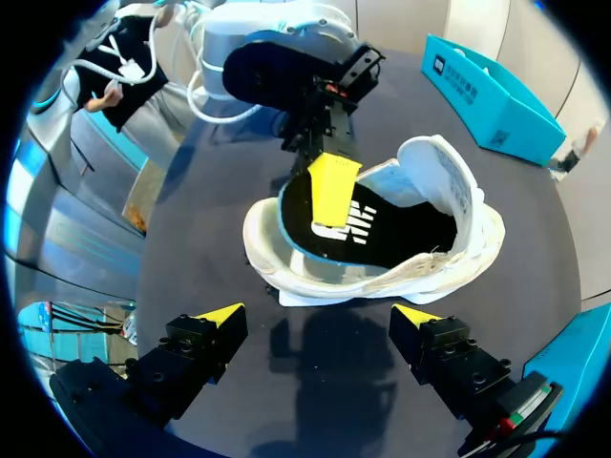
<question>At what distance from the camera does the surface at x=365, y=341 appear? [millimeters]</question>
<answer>192</answer>
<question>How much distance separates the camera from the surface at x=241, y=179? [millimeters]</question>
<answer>284</answer>
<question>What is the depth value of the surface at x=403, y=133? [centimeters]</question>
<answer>29.4</answer>
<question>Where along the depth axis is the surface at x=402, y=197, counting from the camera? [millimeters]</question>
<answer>152</answer>
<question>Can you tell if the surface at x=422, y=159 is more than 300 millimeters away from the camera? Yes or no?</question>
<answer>No</answer>
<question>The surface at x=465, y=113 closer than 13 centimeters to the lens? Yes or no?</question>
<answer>No</answer>
